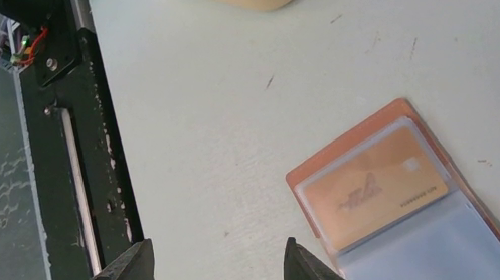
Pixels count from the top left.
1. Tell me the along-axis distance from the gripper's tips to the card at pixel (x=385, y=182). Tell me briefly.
11.9 centimetres or so.
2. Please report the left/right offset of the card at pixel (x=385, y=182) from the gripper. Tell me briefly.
Maybe 11.5 centimetres to the right.
